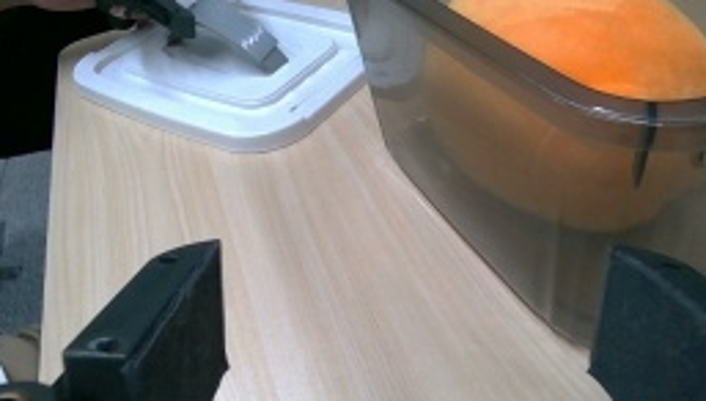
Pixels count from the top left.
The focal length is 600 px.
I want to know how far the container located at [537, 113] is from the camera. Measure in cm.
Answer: 16.8 cm
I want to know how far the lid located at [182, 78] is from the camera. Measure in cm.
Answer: 45.5 cm
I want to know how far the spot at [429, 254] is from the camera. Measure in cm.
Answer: 29.9 cm
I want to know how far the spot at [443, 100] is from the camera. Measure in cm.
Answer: 24.6 cm
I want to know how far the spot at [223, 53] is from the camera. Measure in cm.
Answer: 47.4 cm
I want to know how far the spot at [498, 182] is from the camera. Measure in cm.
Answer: 23.3 cm
